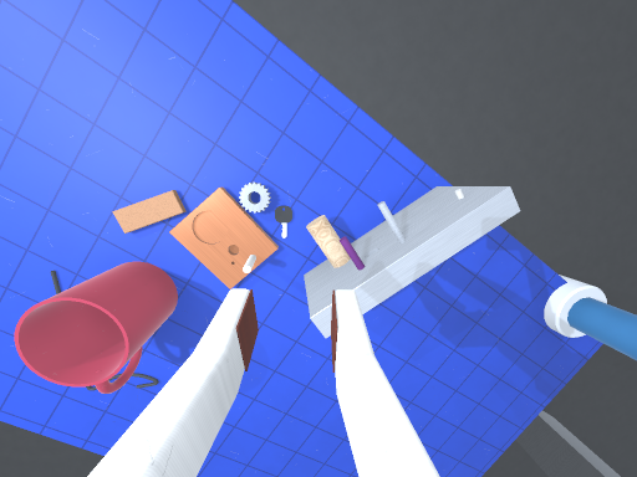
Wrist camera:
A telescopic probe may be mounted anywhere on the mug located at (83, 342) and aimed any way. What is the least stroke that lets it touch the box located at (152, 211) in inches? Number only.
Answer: 1.5
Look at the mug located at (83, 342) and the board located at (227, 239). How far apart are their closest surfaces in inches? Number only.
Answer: 1.9
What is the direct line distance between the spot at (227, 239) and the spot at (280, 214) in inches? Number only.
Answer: 2.8
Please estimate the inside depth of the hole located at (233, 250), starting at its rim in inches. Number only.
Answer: 0.3
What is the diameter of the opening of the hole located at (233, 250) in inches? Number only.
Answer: 0.5
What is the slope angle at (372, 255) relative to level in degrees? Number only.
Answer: 89
